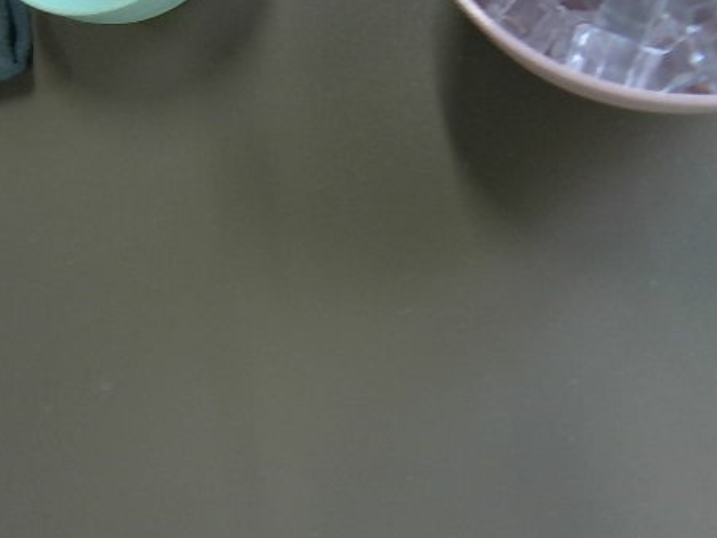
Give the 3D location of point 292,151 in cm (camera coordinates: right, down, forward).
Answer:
(-3.2, -5.7, 35.1)

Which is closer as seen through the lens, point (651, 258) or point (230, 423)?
point (651, 258)

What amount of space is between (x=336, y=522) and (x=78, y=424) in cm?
13.8

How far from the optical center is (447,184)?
1.102 feet

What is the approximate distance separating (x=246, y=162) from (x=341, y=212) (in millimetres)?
54

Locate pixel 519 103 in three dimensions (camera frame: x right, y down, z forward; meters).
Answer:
(0.073, -0.075, 0.332)

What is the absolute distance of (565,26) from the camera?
27.7 cm

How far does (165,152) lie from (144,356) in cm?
10.2

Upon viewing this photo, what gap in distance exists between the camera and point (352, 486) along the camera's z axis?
33.6 cm

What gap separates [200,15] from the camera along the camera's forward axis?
1.196 ft

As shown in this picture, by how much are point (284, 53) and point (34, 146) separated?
0.142 m

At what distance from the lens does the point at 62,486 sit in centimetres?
36.2

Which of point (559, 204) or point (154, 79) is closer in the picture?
point (559, 204)

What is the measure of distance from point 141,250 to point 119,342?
4.7 cm

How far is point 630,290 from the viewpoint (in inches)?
12.54

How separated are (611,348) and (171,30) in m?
0.261

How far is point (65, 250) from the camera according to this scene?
0.371 metres

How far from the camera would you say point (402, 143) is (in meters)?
0.341

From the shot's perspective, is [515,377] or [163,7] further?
[163,7]

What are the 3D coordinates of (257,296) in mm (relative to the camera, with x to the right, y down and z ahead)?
(-49, 13, 350)

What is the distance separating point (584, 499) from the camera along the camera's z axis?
317mm
